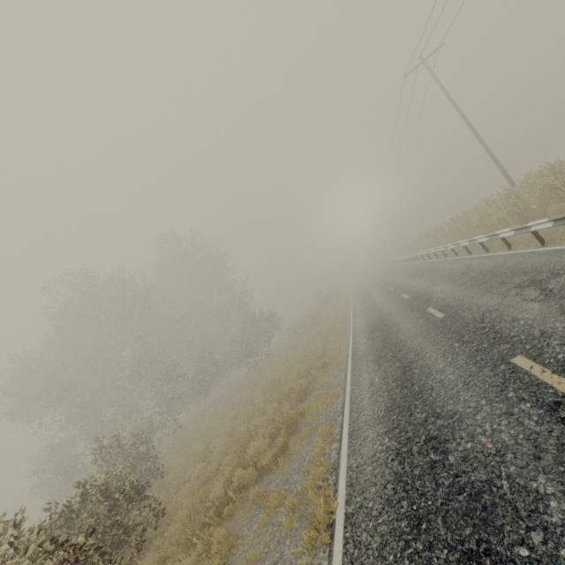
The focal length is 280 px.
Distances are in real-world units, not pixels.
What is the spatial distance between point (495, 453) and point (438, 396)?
5.95 feet

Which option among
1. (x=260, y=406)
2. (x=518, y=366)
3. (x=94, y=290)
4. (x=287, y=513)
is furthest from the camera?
(x=94, y=290)

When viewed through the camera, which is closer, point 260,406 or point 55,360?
point 260,406

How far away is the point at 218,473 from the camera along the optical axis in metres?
10.3

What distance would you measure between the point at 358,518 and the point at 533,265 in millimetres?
8099

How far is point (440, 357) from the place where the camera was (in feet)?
21.5

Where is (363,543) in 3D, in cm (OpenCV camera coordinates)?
(104, 336, 364)

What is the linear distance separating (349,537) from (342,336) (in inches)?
550

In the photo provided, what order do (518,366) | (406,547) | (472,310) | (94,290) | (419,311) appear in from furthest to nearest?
1. (94,290)
2. (419,311)
3. (472,310)
4. (518,366)
5. (406,547)

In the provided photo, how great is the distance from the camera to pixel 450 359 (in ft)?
20.1

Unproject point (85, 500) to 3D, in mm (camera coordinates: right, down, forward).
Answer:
(-5768, 6387, 8258)

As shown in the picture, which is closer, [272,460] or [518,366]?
[518,366]

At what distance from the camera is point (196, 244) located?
106 ft

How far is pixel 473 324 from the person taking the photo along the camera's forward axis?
6.90m

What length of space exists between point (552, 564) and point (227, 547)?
18.3 ft

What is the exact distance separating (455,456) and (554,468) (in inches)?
44.4

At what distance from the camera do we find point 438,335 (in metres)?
7.68

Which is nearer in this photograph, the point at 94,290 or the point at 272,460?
the point at 272,460

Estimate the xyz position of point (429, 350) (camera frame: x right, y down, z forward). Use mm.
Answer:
(3776, 1735, 7258)

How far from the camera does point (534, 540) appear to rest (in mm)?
2459

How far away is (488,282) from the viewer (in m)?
8.87

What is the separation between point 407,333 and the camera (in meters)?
9.57
